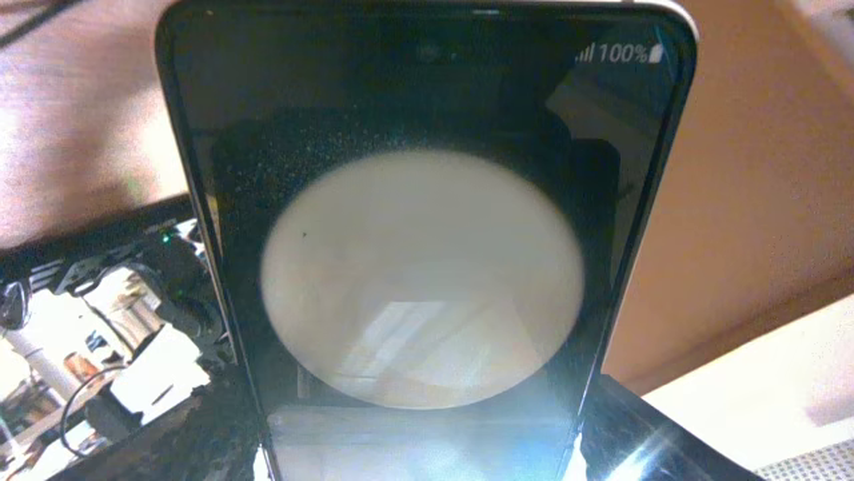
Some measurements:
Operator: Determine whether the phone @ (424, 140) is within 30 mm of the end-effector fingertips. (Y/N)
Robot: N.
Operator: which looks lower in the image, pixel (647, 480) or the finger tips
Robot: Pixel (647, 480).
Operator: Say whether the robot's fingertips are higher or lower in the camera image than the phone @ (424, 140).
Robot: Lower.
